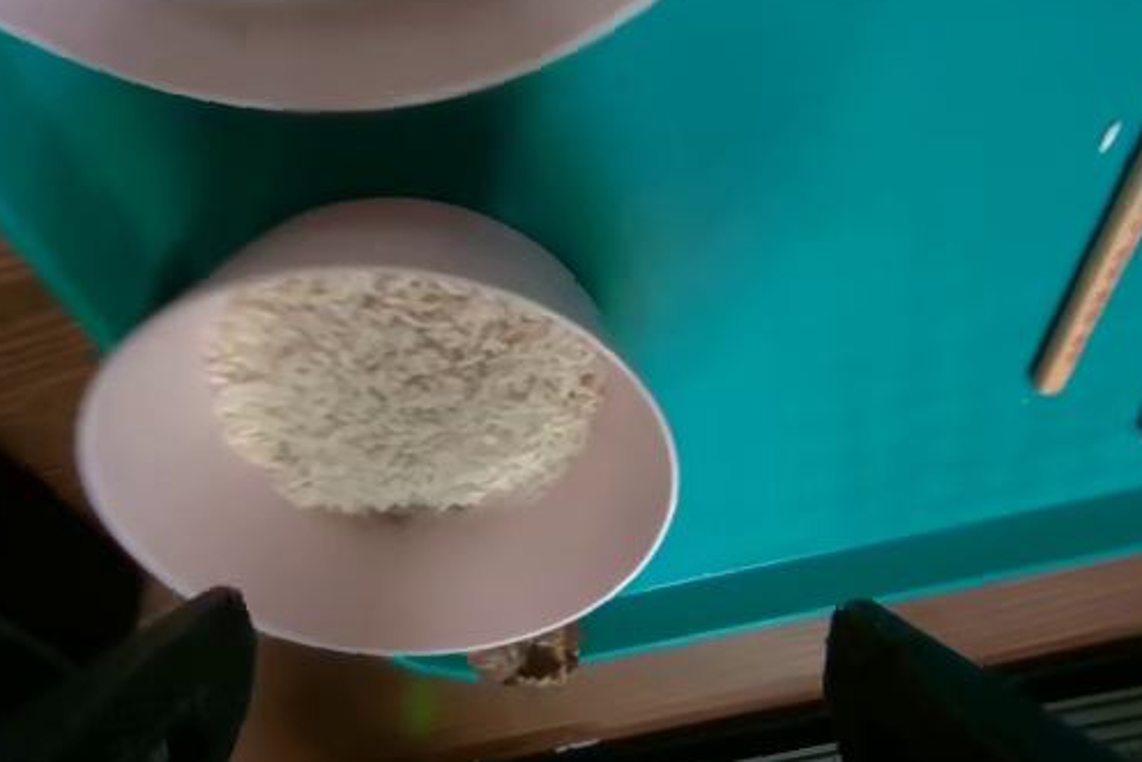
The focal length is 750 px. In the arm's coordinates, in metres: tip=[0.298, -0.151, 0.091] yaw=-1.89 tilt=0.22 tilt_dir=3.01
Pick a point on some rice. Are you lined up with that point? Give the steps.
Rice: pixel (406, 383)
Spot straight below the gripper: (524, 253)
Offset right in the picture ≈ -0.027 m
Offset up in the picture ≈ -0.026 m
Picture right, in the arm's axes = (cos(yaw), sin(yaw)) = (cos(-1.89), sin(-1.89)) = (-0.314, -0.949)
Picture up, in the arm's axes = (-sin(yaw), cos(yaw)) = (0.949, -0.314)
Move = offset right * picture right + offset up * picture up = -0.027 * (-0.314, -0.949) + (-0.026) * (0.949, -0.314) = (-0.016, 0.034) m
New position = tip + move = (0.298, -0.151) + (-0.016, 0.034) = (0.282, -0.117) m
Distance to move = sqrt((-0.016)^2 + 0.034^2) = 0.038 m
Lined up (within 0.02 m)? 0.038 >= 0.02, so no
